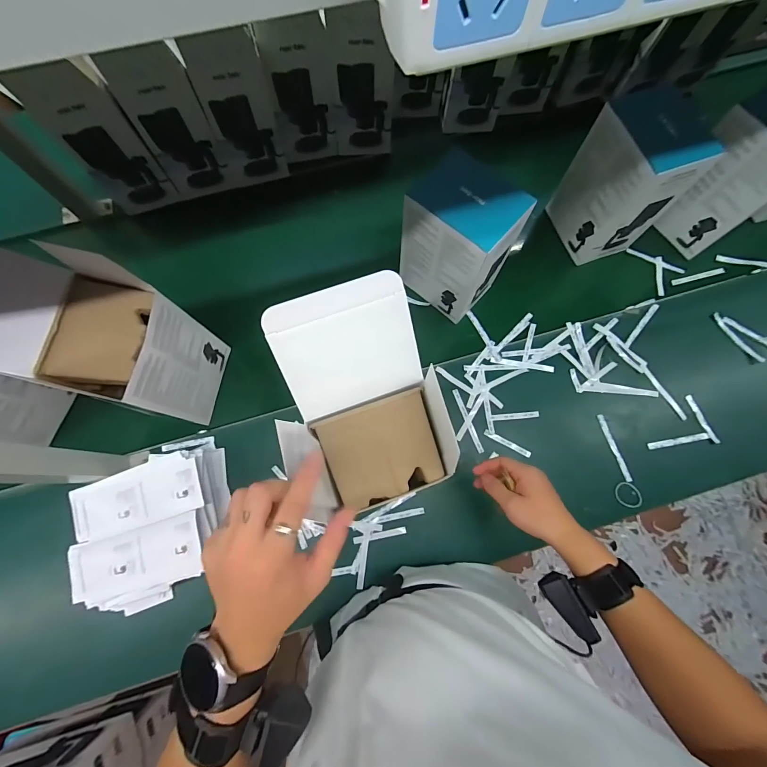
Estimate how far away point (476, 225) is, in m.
0.56
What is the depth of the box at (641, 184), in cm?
65.8
